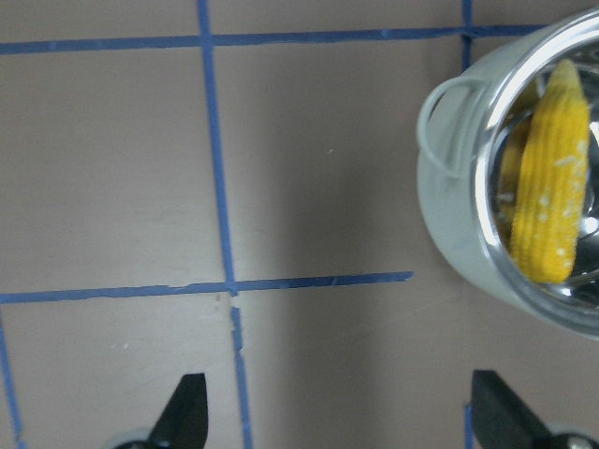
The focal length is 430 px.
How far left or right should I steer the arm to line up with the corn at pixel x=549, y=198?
7.0 inches to the right

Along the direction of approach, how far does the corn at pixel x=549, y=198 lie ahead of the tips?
about 7.3 inches

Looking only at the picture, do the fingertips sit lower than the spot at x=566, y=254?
yes

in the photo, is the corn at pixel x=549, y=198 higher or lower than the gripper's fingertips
higher

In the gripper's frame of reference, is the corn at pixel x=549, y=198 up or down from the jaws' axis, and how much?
2.3 inches up

